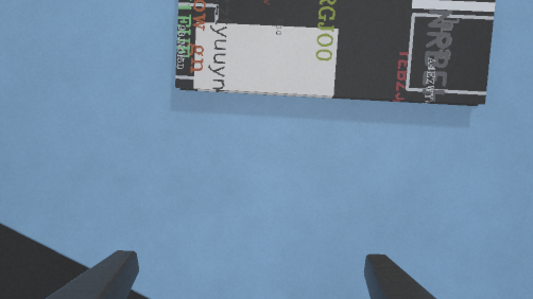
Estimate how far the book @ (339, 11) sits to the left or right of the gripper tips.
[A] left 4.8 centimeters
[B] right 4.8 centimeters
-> B
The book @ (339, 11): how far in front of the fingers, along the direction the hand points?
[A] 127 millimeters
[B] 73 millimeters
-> A
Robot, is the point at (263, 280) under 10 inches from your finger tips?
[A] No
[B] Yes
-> B
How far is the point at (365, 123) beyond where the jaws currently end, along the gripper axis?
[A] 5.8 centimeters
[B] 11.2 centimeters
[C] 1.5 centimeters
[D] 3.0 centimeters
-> B
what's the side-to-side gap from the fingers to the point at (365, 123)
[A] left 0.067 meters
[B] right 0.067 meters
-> B
